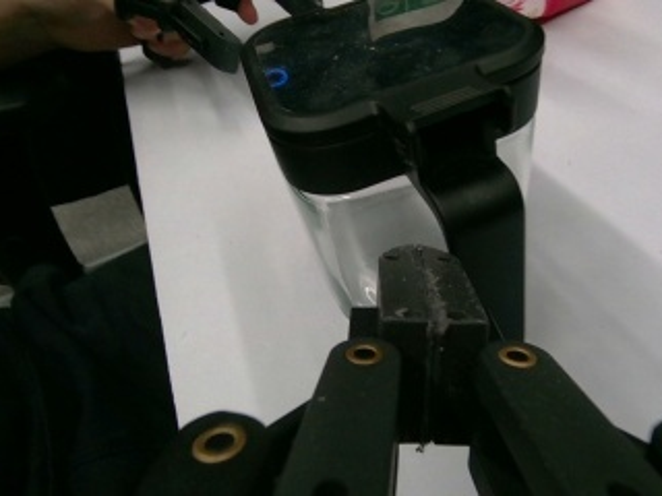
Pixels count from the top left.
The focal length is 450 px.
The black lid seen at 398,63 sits 11.3 cm from the camera.
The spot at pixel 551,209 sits 18.0 cm from the camera.
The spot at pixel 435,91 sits 10.0 cm from the camera.
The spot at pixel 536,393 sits 5.8 cm from the camera.
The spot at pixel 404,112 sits 9.7 cm from the camera.
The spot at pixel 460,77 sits 10.2 cm from the camera.
